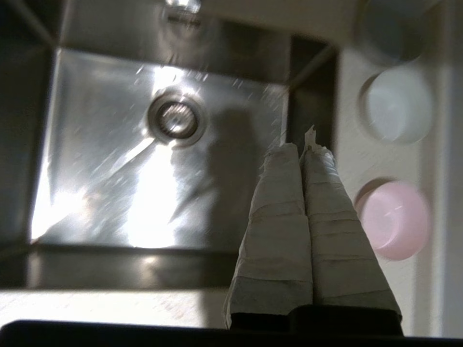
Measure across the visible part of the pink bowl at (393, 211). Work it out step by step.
True size ≈ 12.5 cm
Opposite edges: (381, 182), (413, 255)
Apparent size = sqrt((413 - 381)^2 + (255 - 182)^2) = 80 px
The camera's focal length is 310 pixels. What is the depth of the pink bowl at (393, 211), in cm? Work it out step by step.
Distance from the camera = focal length * true size / apparent size = 310 * 12.5 / 80 = 48.4 cm
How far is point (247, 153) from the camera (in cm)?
66.2
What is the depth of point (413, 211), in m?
0.49
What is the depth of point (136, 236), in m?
0.60
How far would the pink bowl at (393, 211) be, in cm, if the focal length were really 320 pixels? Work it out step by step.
Distance from the camera = focal length * true size / apparent size = 320 * 12.5 / 80 = 50.0 cm
